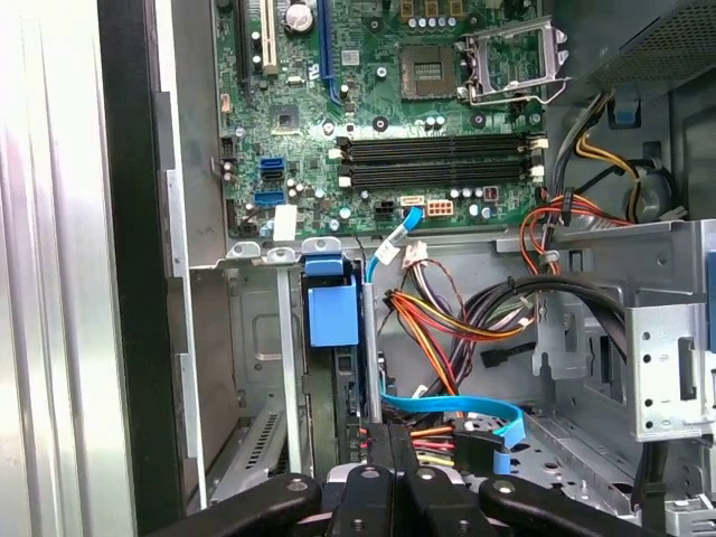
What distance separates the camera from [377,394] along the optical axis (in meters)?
0.208

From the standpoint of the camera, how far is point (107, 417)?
0.351 m

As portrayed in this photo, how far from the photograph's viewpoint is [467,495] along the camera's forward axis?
0.100m

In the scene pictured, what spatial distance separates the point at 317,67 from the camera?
32.7 cm

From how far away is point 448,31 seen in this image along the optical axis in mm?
329

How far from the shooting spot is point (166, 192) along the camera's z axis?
18.0 cm

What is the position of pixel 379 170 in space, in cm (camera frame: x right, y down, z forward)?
(1.6, -7.6, 32.5)

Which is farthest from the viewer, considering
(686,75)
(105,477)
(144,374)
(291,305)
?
(105,477)

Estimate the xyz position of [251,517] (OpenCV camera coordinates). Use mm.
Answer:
(-22, 51, 92)

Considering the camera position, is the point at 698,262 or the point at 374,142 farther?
the point at 374,142

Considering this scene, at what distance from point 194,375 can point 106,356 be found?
0.213 metres

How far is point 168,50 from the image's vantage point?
0.590 feet

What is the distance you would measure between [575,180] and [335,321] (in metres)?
0.254

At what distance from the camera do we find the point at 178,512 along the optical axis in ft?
0.587

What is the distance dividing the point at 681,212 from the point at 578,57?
5.67 inches

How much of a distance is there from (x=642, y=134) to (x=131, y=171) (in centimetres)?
36.6

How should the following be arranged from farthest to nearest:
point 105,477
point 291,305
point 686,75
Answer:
point 105,477
point 686,75
point 291,305

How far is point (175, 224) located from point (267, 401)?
0.204m

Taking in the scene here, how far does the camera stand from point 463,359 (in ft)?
0.949

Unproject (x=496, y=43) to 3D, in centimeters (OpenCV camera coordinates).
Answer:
(10.4, -17.4, 33.0)

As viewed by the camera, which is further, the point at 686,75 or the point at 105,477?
the point at 105,477

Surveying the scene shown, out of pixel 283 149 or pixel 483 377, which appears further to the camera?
pixel 483 377

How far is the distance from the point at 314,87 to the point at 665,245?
0.815 ft
